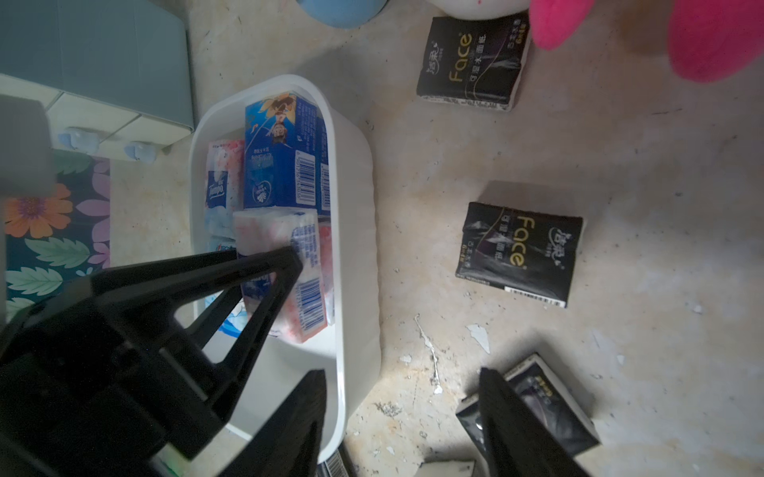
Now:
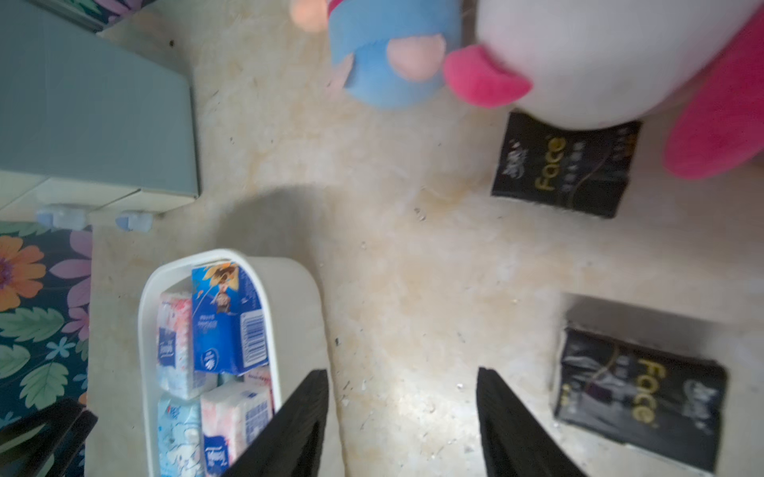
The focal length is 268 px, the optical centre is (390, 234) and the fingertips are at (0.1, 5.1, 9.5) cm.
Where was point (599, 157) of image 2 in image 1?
[497, 47]
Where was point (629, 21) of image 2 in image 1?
out of view
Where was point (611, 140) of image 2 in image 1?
[507, 30]
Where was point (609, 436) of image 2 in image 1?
[493, 283]
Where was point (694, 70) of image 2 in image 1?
out of view
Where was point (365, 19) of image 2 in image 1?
out of view
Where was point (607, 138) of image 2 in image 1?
[504, 30]
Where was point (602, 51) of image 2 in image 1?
out of view
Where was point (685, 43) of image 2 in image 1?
out of view
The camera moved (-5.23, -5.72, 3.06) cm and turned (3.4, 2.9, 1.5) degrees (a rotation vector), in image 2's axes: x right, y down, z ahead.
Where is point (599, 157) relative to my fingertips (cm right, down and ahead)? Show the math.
Same point in image 1: (497, 47)
Lens distortion: small
Corrected for the turn = (497, 47) rotated by (-3.4, -2.9, -1.5) degrees = (473, 70)
Disparity in x = 473 - 599 = -126 px
Pixels from centre = 473 - 390 = 83 px
Depth = (focal length * move right - pixels from centre * move ahead) / disparity = (268 * (-5.23) - 83 * 3.06) / (-126) = (-1401.64 - 253.98) / (-126) = -1655.62 / (-126) = 13.1 cm
Right of the camera: about 10.2 cm
Down from the camera: about -3.5 cm
Offset = (right, down, depth) - fingertips = (10.2, -3.5, 13.1) - (0.1, 5.1, 9.5) = (10.1, -8.6, 3.6) cm
Between the fingers? no
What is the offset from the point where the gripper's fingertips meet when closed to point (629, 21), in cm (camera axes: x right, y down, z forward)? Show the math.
Same point in image 1: out of view, so can't triangulate
Depth by eye: about 8.7 cm
Right of the camera: about 7.8 cm
Down from the camera: about -6.5 cm
Offset = (right, down, depth) - fingertips = (7.8, -6.5, 8.7) - (0.1, 5.1, 9.5) = (7.7, -11.6, -0.8) cm
Between the fingers? no
